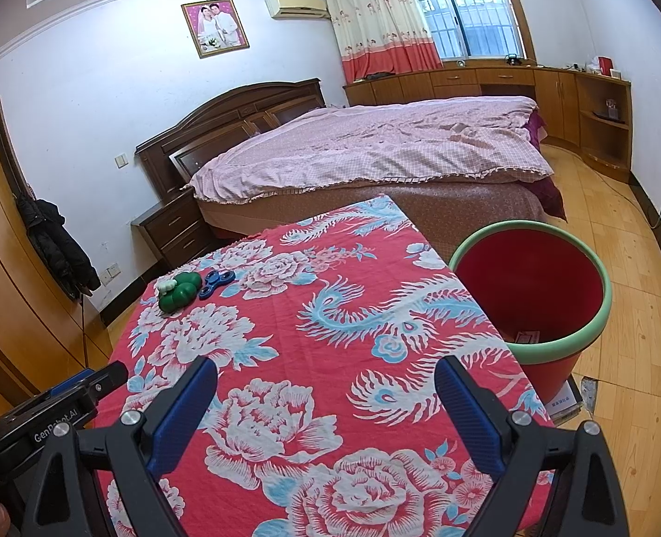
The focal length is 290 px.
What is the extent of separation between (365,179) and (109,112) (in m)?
1.964

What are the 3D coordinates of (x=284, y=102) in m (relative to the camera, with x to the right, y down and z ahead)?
(-0.448, -1.670, 2.490)

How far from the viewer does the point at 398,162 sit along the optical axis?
87.9cm

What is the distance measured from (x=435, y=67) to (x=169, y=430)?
141.37 inches

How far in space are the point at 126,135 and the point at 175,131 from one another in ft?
1.323

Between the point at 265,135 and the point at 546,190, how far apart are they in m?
2.033

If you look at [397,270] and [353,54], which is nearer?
[397,270]

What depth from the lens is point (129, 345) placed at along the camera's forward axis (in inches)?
15.79

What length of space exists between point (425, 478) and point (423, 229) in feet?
2.538

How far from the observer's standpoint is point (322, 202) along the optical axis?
1057mm

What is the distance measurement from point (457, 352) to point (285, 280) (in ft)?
0.851

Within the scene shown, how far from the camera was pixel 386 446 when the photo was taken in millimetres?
186

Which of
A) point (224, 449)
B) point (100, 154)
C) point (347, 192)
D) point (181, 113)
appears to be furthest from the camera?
point (181, 113)

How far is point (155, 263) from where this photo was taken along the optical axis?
191.2 cm

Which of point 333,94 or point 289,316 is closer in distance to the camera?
point 289,316

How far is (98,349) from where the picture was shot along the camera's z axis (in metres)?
1.053

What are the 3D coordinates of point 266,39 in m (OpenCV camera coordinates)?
(-0.636, -2.343, 2.166)

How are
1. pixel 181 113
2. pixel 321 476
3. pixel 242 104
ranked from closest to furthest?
pixel 321 476, pixel 181 113, pixel 242 104

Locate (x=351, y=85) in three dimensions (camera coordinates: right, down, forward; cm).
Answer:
(27.4, -229.4, 304.2)

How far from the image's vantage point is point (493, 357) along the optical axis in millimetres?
215

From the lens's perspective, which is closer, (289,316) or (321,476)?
(321,476)

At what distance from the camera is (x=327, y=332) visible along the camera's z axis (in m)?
0.305

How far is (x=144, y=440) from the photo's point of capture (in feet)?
0.192
